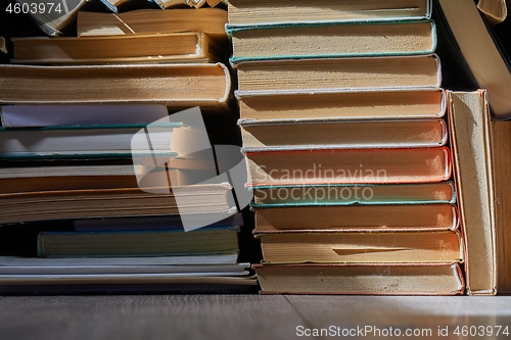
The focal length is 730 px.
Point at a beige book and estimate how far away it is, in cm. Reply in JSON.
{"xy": [118, 49], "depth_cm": 48.7}
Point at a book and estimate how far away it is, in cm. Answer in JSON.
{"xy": [360, 279], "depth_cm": 46.4}
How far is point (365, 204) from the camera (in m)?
0.461
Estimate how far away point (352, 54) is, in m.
0.460
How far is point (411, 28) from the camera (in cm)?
45.6
